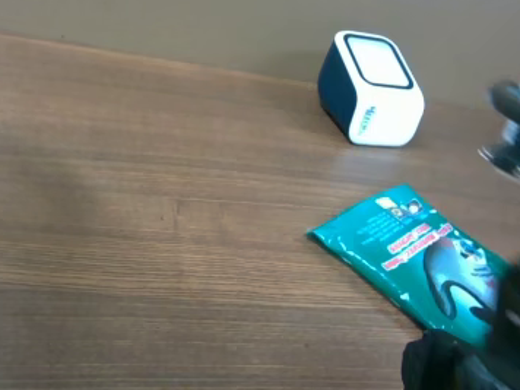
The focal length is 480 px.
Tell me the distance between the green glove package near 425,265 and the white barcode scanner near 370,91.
21.4 cm
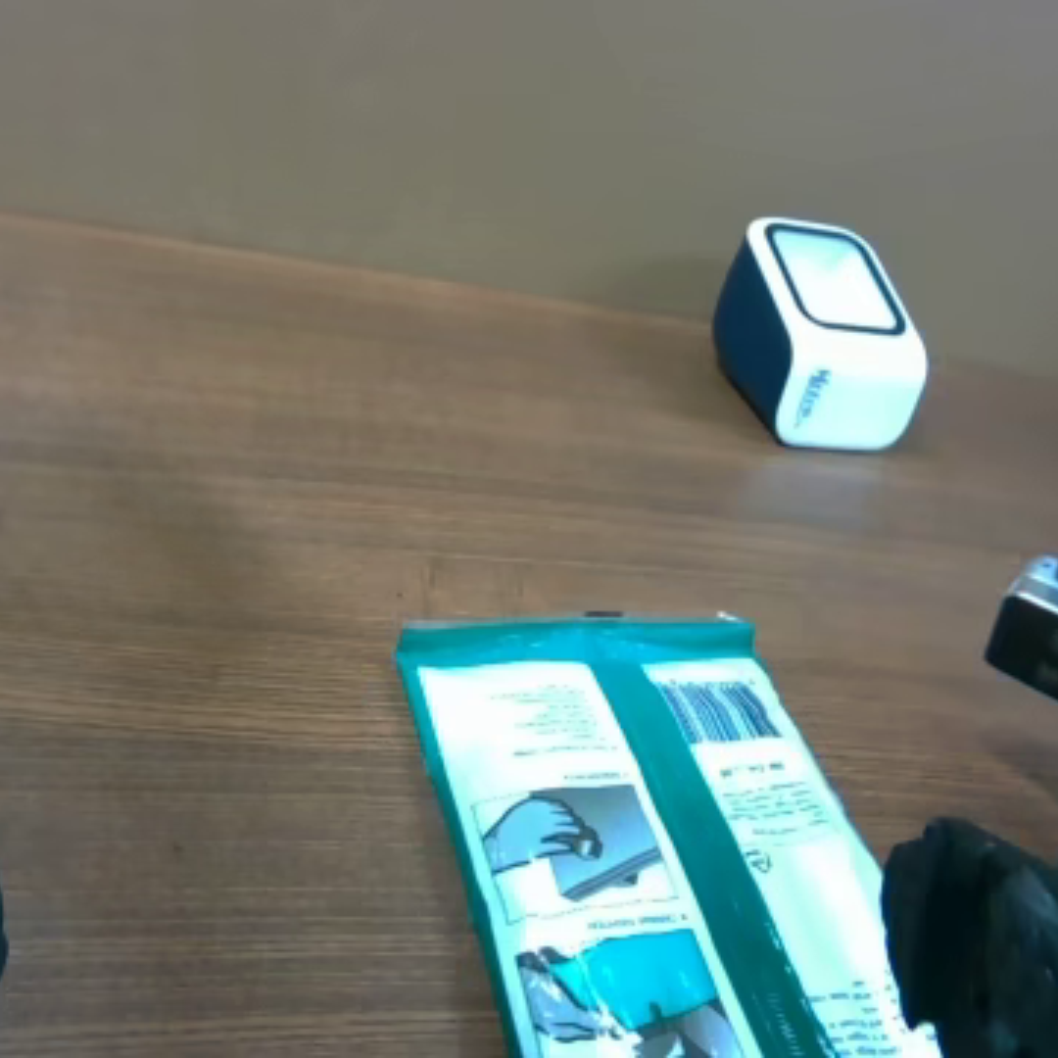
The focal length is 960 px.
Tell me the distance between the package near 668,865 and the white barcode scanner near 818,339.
32.6 cm
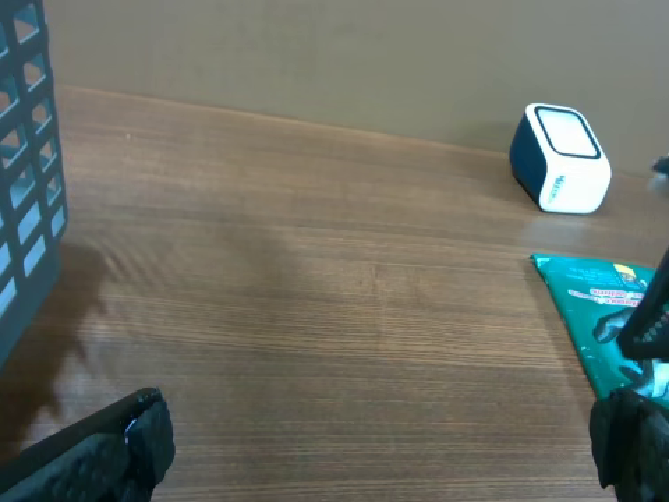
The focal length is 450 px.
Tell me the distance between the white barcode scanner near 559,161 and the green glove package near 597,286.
16.1 cm
